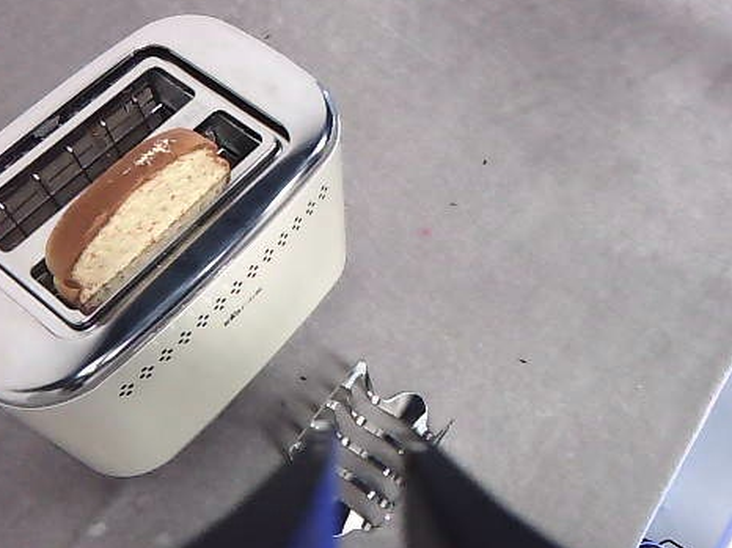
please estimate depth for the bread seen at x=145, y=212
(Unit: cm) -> 35.0
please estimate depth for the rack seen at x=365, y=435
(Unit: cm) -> 50.9
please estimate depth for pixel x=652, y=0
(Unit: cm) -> 71.9
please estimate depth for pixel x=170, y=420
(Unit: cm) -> 43.8
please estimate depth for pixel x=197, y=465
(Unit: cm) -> 50.0
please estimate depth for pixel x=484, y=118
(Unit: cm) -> 65.1
